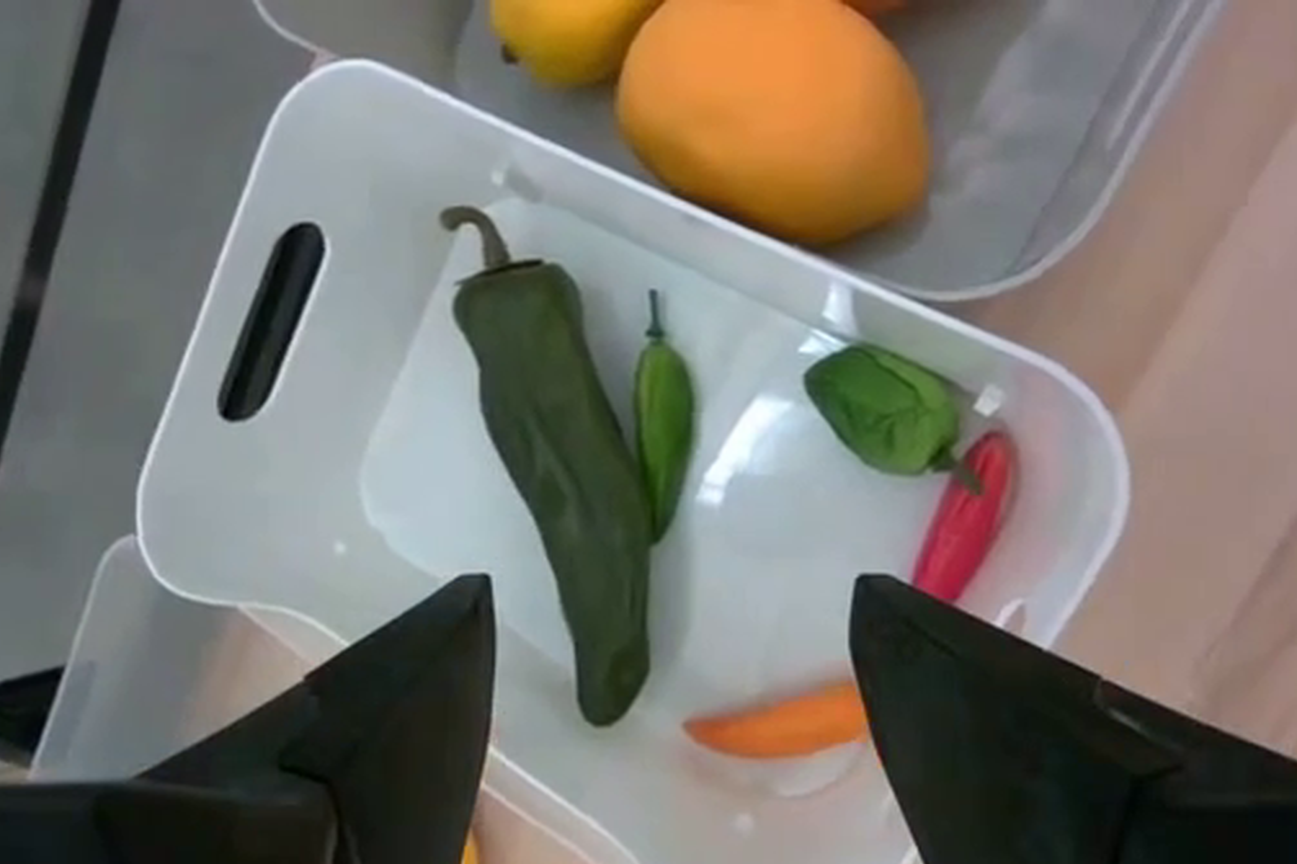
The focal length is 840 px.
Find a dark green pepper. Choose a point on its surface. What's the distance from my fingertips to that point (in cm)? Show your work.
Where the fingertips would meet: at (673, 618), depth ≈ 11.0 cm
Dark green pepper: at (558, 465), depth ≈ 22.0 cm
Ahead = object depth − fingertip depth = 22.0 − 11.0 = 11.0 cm
Right of the fingertips ≈ -2.0 cm
Down from the fingertips ≈ -2.1 cm
Straight-line distance = √(ahead² + right² + down²) = √(11.0² + (-2.0)² + (-2.1)²) = 11.4 cm
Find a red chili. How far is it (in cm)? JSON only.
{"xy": [960, 517], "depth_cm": 20.9}
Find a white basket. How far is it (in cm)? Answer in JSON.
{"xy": [253, 452], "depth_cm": 23.5}
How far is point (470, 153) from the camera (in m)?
0.206
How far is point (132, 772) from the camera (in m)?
0.297
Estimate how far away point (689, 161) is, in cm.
19.4
